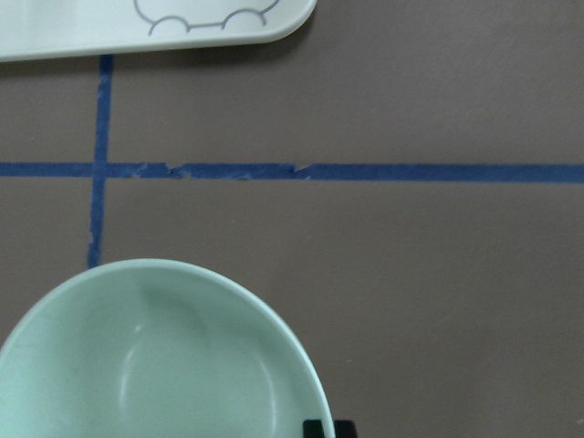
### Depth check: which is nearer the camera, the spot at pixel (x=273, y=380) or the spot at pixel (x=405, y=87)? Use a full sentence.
Looking at the spot at pixel (x=273, y=380) and the spot at pixel (x=405, y=87), what sits nearer the lens is the spot at pixel (x=273, y=380).

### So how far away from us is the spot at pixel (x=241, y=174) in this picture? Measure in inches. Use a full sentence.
The distance between the camera and the spot at pixel (x=241, y=174) comes out to 10.0 inches.

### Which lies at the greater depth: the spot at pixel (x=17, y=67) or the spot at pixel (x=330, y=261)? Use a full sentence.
Ranking the spot at pixel (x=17, y=67) and the spot at pixel (x=330, y=261) by depth, the farther comes out as the spot at pixel (x=17, y=67).

